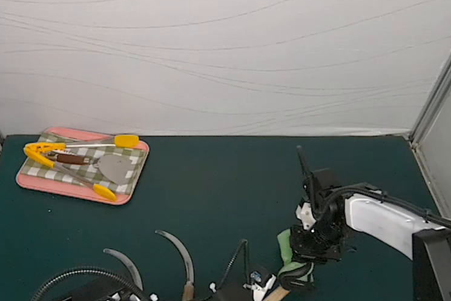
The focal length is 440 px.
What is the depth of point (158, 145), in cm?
121.2
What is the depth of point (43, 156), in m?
1.158
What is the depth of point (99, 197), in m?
1.096
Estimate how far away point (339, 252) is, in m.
0.893
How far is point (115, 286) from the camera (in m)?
0.539
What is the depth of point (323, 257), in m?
0.879
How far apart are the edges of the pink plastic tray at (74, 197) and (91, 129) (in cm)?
22.3
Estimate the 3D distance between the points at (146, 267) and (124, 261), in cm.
5.4
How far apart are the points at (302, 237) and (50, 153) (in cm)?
69.1
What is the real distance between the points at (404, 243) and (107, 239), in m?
0.650
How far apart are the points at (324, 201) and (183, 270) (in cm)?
36.5
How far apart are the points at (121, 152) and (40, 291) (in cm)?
72.6
